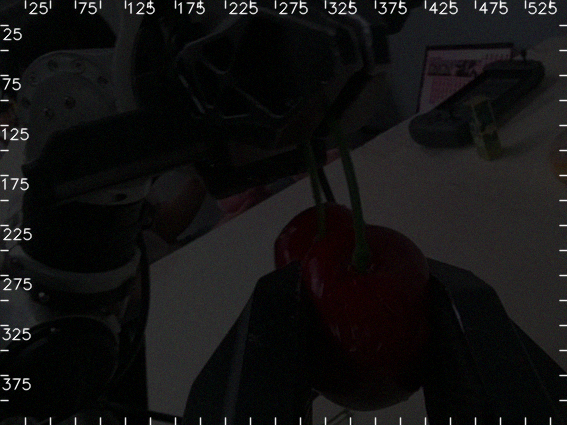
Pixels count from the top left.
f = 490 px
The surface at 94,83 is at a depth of 0.21 meters.
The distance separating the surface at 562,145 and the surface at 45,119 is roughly 0.43 meters.
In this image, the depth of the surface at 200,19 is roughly 0.14 meters.
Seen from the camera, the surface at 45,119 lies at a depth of 0.22 meters.
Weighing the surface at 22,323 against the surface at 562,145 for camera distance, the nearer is the surface at 22,323.
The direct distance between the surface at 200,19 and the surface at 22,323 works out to 0.19 meters.
